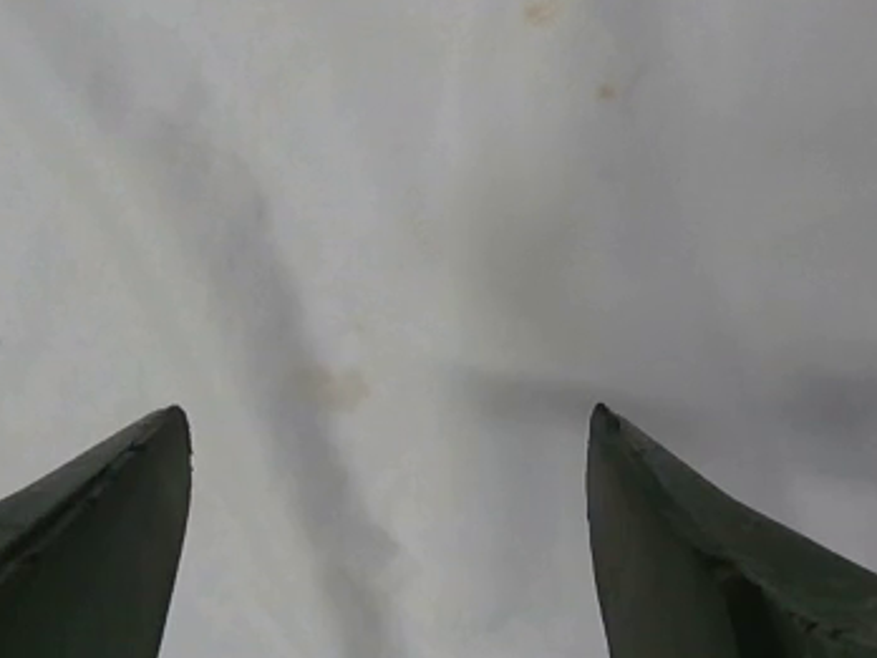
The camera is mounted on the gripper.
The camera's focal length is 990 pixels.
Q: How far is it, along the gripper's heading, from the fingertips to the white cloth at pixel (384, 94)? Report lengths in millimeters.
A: 83 millimeters
